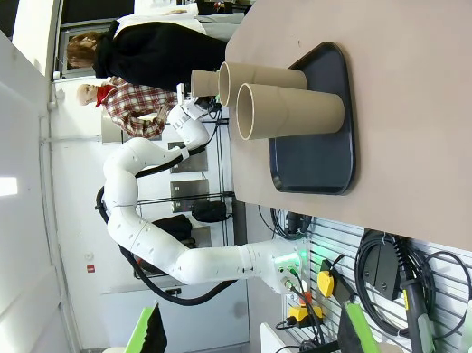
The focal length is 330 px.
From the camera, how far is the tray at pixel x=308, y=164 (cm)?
Estimated at 63.1 cm.
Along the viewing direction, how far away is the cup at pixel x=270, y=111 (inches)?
17.4 in, roughly.
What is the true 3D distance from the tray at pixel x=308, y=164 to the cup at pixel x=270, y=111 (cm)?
About 21.4 cm apart.
